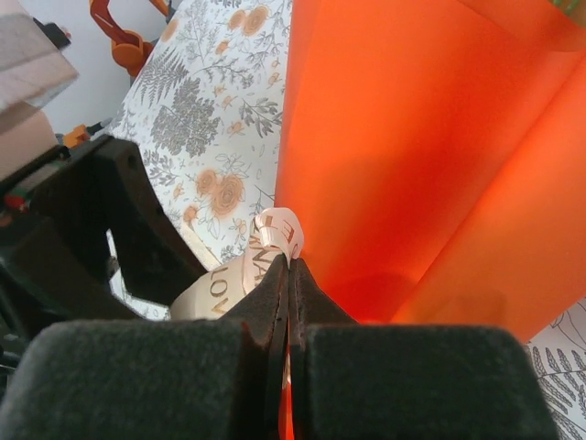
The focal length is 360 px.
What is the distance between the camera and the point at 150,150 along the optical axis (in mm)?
489

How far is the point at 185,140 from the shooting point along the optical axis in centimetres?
44.1

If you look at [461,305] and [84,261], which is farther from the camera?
[84,261]

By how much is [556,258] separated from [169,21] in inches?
24.83

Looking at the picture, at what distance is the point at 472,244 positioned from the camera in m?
0.15

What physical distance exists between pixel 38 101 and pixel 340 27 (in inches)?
4.91

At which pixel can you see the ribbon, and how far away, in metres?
[273,240], 0.152 metres

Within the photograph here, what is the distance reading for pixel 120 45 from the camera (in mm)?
615

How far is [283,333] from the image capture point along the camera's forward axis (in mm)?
77

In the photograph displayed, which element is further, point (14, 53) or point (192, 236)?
point (192, 236)

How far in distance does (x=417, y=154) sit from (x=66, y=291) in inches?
6.44

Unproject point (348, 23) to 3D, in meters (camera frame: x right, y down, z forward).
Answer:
(0.024, -0.086, 0.158)

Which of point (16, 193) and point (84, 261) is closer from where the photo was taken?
point (16, 193)

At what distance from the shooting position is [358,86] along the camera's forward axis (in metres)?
0.17

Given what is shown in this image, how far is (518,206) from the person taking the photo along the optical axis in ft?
0.45

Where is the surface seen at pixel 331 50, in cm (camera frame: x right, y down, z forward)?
(1.7, -7.7, 16.4)

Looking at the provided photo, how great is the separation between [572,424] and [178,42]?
1.960ft

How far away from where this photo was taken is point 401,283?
0.20 m
